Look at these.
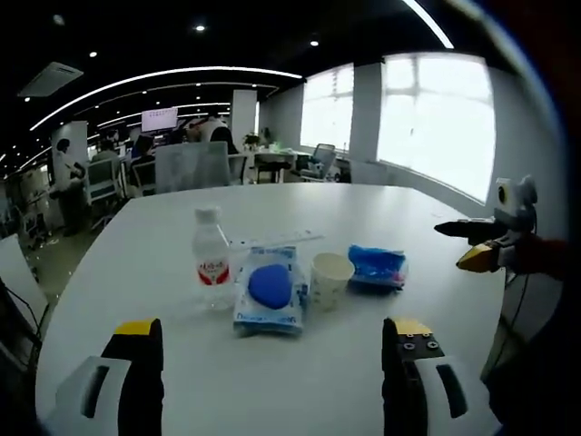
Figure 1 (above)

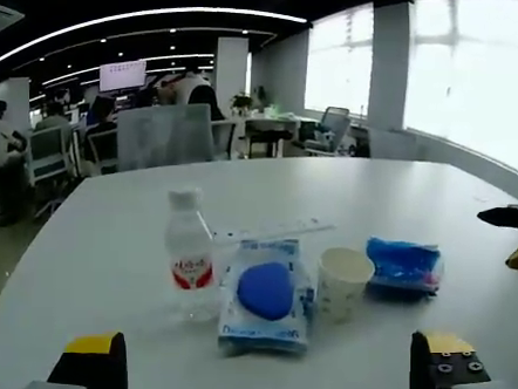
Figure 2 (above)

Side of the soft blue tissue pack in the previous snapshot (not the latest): right.
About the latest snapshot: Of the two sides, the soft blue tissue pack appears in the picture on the right.
